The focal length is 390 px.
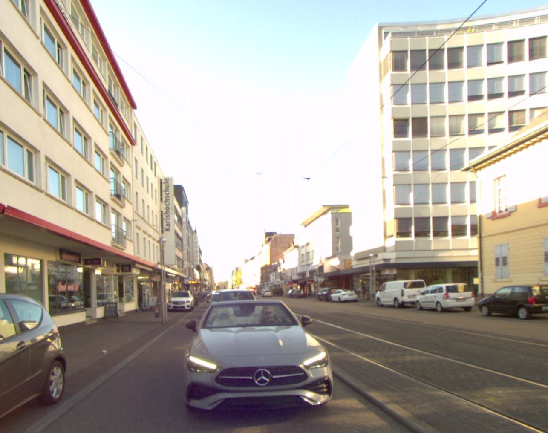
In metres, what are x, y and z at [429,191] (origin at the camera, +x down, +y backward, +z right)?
(-2.04, -40.33, 14.59)

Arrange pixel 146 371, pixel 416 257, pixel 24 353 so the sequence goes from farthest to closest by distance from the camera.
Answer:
1. pixel 416 257
2. pixel 146 371
3. pixel 24 353

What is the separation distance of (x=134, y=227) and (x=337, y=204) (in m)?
41.6

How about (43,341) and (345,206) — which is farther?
(345,206)

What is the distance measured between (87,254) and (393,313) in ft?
58.0

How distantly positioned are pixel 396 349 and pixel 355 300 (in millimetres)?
32707

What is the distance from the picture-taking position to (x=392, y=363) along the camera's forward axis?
308 inches

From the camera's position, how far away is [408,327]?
14.6 meters

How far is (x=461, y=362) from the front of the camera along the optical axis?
7810 millimetres

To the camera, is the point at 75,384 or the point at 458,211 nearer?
the point at 75,384

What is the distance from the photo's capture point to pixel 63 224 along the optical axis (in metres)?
15.4

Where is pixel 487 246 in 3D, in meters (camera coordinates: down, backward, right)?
(2.13, -25.84, 13.06)

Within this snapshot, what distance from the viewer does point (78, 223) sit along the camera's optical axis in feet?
56.2

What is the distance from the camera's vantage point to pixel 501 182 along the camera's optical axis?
1015 inches

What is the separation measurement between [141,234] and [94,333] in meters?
17.2

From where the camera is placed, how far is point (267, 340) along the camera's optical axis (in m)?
5.15

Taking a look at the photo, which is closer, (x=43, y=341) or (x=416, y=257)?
(x=43, y=341)

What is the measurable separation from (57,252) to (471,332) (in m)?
15.1

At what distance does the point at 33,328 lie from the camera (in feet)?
15.3

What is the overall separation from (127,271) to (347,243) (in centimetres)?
4113

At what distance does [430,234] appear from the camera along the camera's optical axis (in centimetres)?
3977

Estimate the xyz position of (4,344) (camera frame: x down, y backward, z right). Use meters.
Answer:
(1.43, -3.95, -3.11)

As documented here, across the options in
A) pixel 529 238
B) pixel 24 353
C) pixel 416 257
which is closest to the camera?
pixel 24 353
